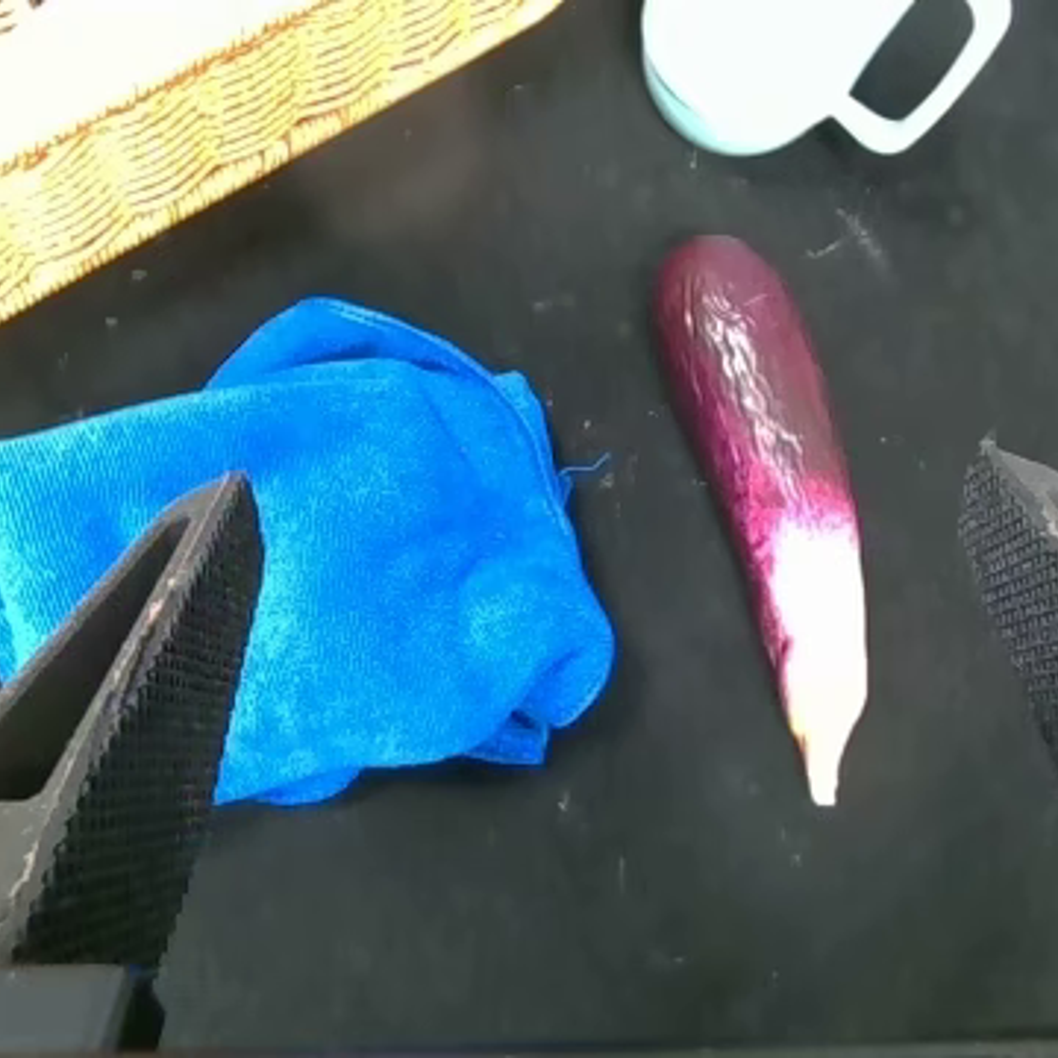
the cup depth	301 mm.
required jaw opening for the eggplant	35 mm.
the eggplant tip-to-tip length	150 mm.
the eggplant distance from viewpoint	278 mm.
